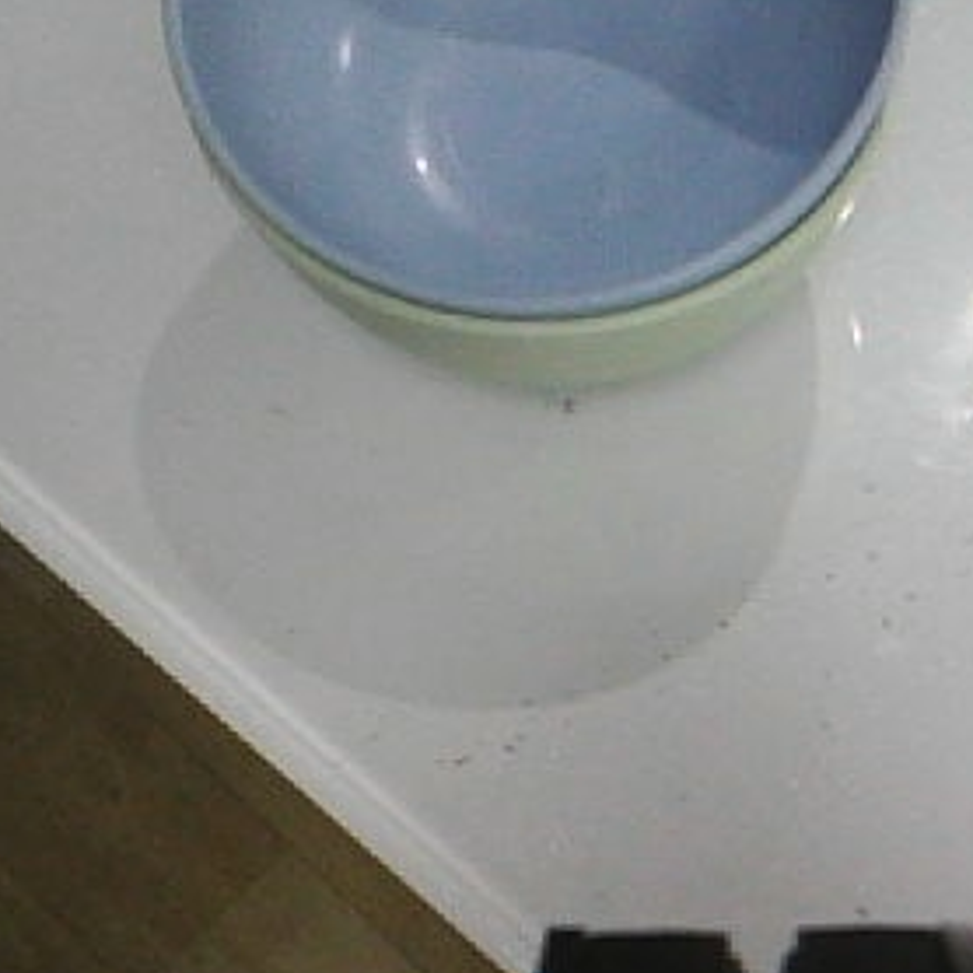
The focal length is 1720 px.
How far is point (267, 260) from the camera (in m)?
0.371
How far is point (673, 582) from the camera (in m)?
0.344
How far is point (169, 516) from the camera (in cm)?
34.6
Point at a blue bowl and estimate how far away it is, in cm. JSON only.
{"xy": [519, 54], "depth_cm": 37.4}
